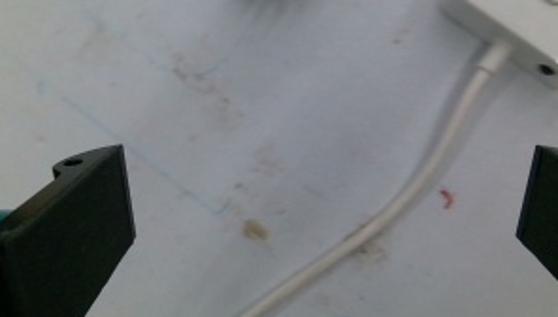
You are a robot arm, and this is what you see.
what is distance of point column 142, row 234 to the camera
I need it in m. Format: JSON Answer: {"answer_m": 0.261}
camera to point column 517, row 99 distance pls
I need it in m. Format: JSON Answer: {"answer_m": 0.221}
Can you tell how far point column 229, row 255 is from the camera (m)? Format: JSON Answer: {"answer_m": 0.252}
Measure the straight-line distance from point column 142, row 234 to point column 368, row 133. I need it in m. Format: JSON Answer: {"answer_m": 0.154}
Let me know the depth of point column 502, row 163. I need it in m. Format: JSON Answer: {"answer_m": 0.224}
